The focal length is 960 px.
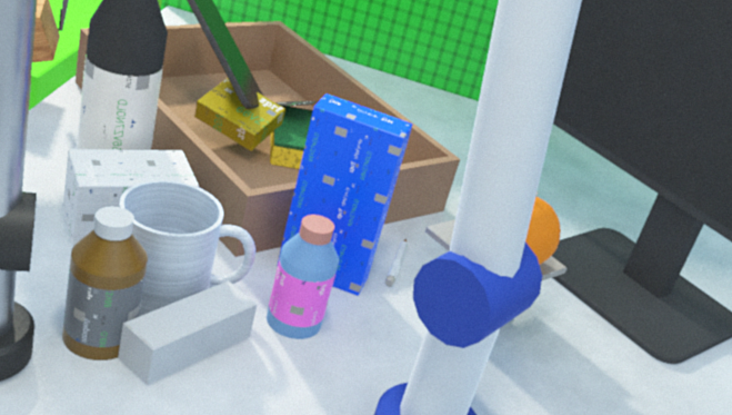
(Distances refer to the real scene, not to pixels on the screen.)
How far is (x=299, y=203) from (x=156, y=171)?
14.7cm

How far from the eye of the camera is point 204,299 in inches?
34.05

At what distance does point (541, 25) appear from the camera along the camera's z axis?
2.053ft

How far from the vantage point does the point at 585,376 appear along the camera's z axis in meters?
0.97

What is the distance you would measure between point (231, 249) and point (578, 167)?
1.974 feet

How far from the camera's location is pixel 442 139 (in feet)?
4.47

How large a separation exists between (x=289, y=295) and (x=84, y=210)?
0.716 feet

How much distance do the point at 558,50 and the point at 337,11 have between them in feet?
2.93

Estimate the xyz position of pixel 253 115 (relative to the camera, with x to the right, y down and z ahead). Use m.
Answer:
(-0.135, -0.111, 1.162)

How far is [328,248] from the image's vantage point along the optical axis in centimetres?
88.2

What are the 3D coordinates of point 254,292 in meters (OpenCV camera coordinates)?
(-0.110, 0.084, 0.960)

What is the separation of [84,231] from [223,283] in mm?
160

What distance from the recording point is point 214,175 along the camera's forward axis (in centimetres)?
100.9

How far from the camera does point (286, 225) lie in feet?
3.36

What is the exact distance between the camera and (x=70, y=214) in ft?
3.15

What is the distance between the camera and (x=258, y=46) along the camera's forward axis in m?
1.38

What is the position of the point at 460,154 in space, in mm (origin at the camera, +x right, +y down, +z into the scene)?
(132, -74, 1338)
